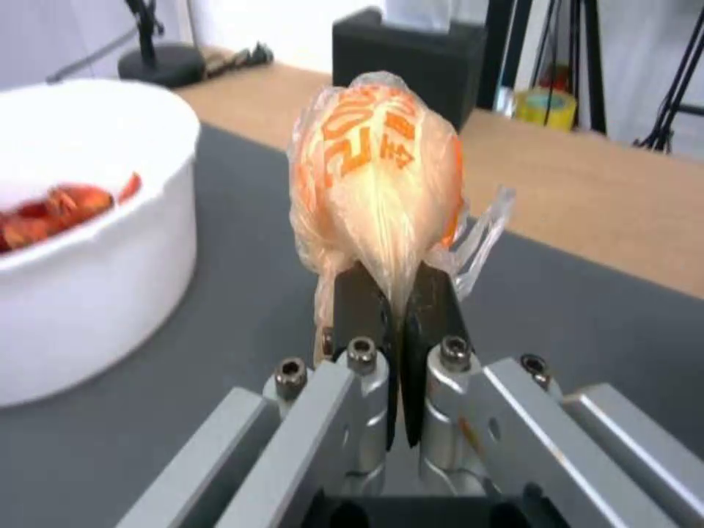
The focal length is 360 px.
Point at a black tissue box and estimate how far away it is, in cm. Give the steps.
Location: (407, 63)
Endpoints: (332, 56), (480, 77)
Apparent span = sqrt((480 - 332)^2 + (77 - 56)^2) = 149 px
True span ≈ 21.4 cm
Distance = focal length * true span / apparent span = 360 * 21.4 / 149 = 51.7 cm
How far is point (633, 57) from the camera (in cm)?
220.0
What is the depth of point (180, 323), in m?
0.257
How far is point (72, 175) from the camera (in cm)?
33.1
